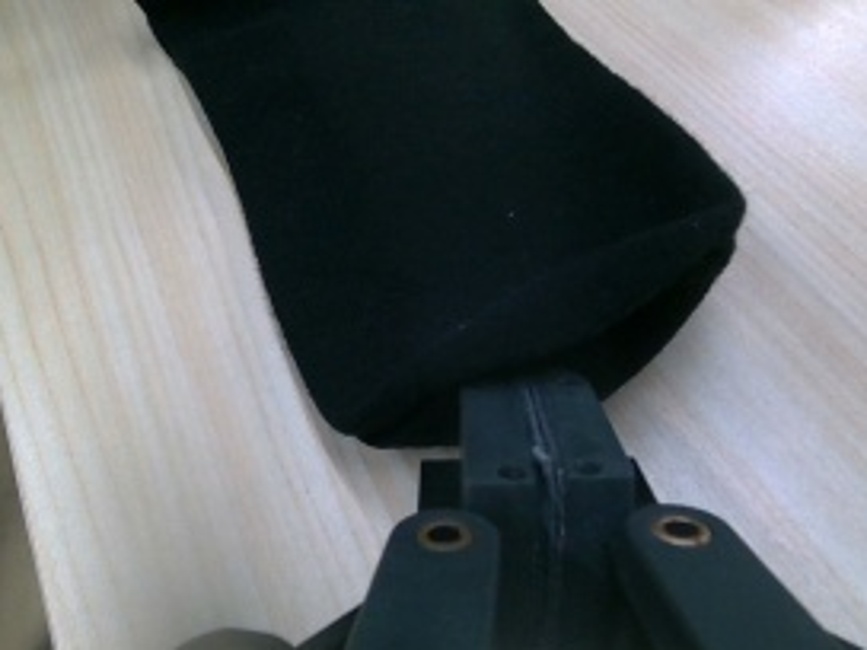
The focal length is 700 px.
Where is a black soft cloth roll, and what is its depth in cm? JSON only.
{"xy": [495, 215], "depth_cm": 12.3}
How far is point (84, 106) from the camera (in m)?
0.179
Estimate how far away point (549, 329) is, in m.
0.087
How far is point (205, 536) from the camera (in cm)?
11.4
